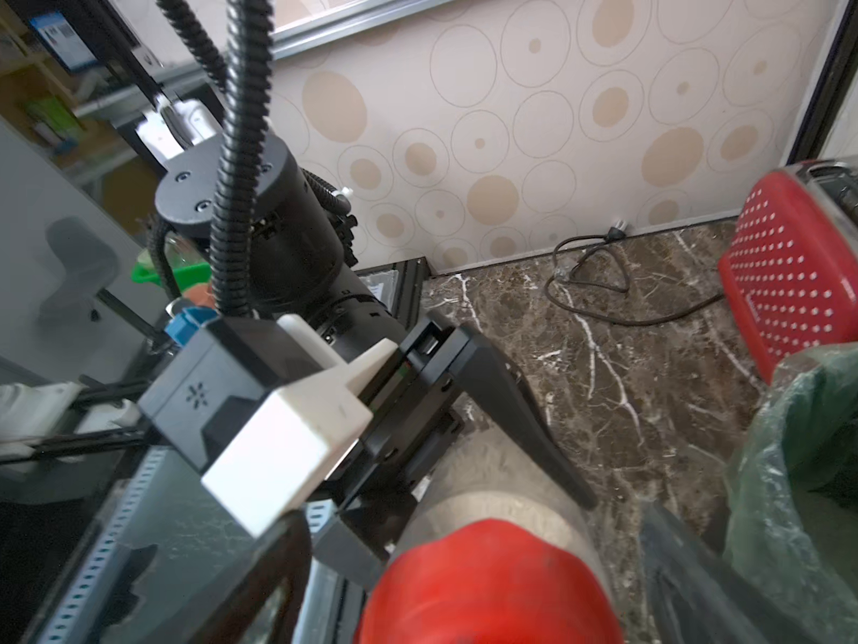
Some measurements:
Question: Is the fingertip distance to the toaster at 854,258 shorter than 70cm? (yes/no)
Answer: yes

